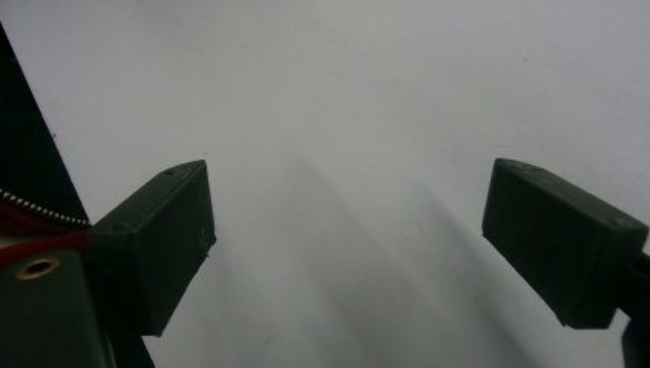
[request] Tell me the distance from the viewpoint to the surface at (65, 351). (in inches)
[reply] around 1.8 in
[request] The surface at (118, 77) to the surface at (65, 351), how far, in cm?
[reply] around 16.6 cm
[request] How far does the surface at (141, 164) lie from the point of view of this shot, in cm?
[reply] around 15.1 cm
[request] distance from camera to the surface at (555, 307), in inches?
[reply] around 2.9 in
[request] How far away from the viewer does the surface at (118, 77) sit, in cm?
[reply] around 17.3 cm
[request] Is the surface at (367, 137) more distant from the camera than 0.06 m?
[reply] yes
